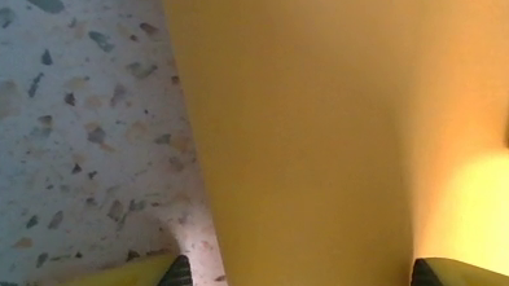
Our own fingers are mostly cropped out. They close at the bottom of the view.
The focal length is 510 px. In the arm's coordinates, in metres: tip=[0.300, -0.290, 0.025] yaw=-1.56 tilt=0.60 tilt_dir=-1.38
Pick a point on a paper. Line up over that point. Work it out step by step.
Paper: pixel (333, 45)
Spot straight below the gripper: (294, 275)
Offset right in the picture ~ 0.007 m
Offset up in the picture ~ 0.044 m
Picture right, in the arm's axes = (cos(yaw), sin(yaw)) = (cos(-1.56), sin(-1.56)) = (0.011, -1.000)
Picture up, in the arm's axes = (-sin(yaw), cos(yaw)) = (1.000, 0.011)
Move = offset right * picture right + offset up * picture up = 0.007 * (0.011, -1.000) + 0.044 * (1.000, 0.011) = (0.044, -0.007) m
Target = tip + move = (0.300, -0.290) + (0.044, -0.007) = (0.344, -0.297) m
Length of the move = sqrt(0.044**2 + (-0.007)**2) = 0.045 m
Lined up to begin with (within 0.02 m)? 0.045 >= 0.02, so no
